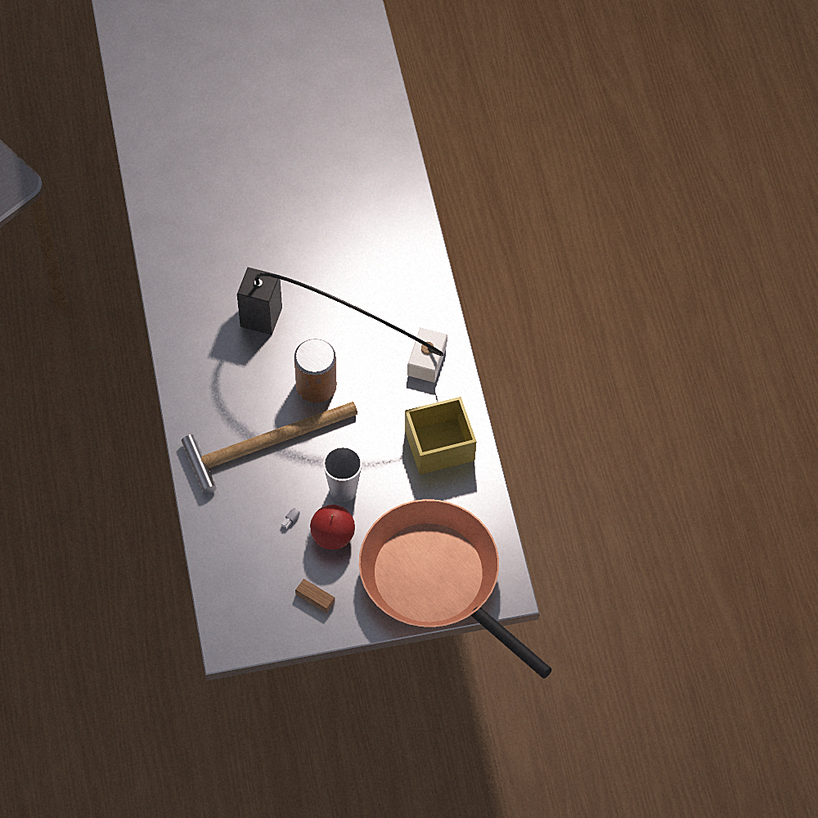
The range from the camera to the can @ (315,370) is 3.64 m.
The can @ (315,370) and the plug @ (290,518) sit about 0.26 m from each other.
From the viewpoint of this photo, the plug @ (290,518) is 3.61 m away.
